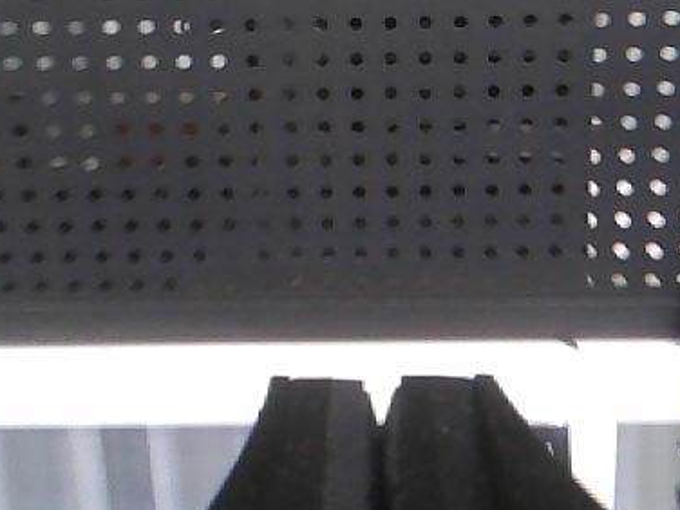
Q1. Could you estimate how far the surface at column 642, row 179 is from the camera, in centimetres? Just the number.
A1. 42.0

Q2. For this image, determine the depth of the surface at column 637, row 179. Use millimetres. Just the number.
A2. 420

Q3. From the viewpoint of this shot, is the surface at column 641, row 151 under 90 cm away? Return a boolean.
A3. True

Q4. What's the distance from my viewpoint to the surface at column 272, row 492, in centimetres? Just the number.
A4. 9.0

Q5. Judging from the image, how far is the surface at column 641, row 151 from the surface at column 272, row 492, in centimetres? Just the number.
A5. 36.5

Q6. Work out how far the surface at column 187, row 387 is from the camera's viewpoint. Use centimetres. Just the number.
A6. 44.5

